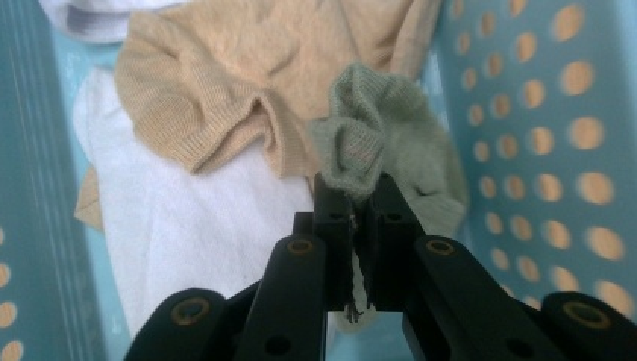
What depth does the camera see the basket wall at pixel (543, 119) at? Use a full sentence. The distance from the camera to the basket wall at pixel (543, 119) is 10.0 cm.
Estimate the real-world distance between the tan sock at pixel (225, 82) and the spot at pixel (549, 134). Use a full sentence. The vector from the tan sock at pixel (225, 82) to the spot at pixel (549, 134) has a length of 11.3 cm.
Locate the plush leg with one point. There isn't a plush leg in this view.
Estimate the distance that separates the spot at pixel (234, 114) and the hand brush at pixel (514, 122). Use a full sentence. I can't answer that: there isn't a hand brush in the photo.
Range to the spot at pixel (423, 87)? Use a full sentence. Relative to the camera, the spot at pixel (423, 87) sits at a depth of 15.2 cm.
